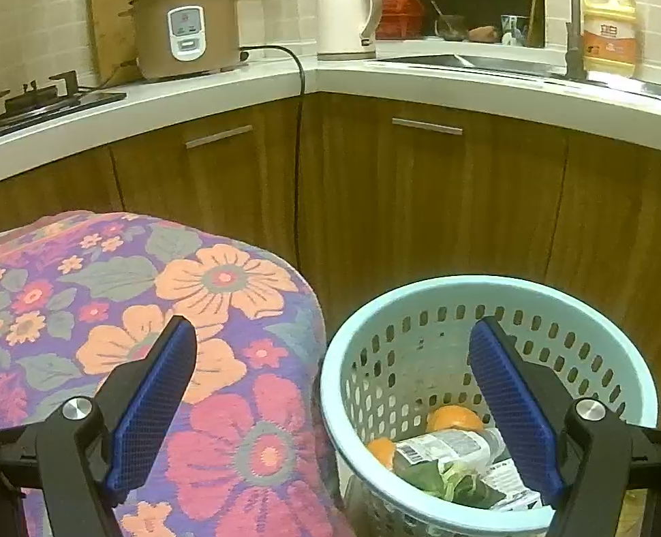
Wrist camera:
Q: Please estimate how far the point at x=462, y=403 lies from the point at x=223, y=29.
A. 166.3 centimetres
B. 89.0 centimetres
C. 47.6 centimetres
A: B. 89.0 centimetres
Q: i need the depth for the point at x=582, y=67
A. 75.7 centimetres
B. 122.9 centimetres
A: A. 75.7 centimetres
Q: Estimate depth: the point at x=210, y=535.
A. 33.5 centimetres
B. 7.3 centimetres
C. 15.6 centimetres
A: C. 15.6 centimetres
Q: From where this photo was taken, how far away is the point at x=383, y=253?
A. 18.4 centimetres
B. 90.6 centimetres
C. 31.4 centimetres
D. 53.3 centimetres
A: B. 90.6 centimetres
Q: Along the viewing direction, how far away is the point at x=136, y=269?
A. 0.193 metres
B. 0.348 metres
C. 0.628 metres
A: B. 0.348 metres
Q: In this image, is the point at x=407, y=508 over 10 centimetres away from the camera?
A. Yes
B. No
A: A. Yes
